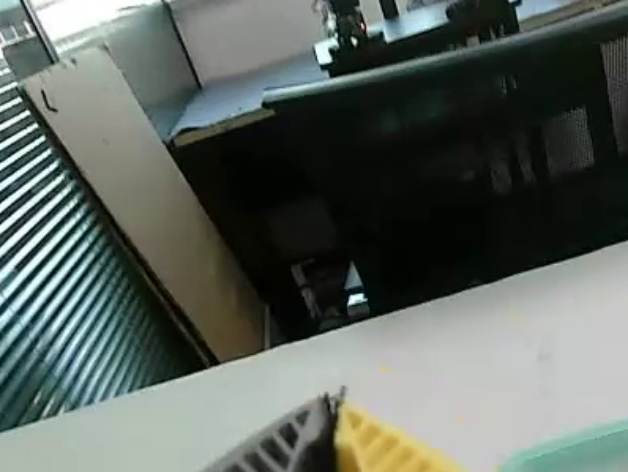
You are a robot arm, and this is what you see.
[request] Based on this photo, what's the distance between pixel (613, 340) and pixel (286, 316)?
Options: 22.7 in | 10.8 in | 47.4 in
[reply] 47.4 in
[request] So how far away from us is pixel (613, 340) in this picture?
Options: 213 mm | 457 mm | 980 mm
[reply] 457 mm
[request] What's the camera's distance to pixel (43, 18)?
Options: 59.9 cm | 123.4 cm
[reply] 123.4 cm
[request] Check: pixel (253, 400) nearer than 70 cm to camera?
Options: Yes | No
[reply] Yes
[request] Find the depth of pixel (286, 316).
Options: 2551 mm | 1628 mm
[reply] 1628 mm
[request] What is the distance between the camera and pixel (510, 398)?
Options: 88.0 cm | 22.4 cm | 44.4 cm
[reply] 44.4 cm
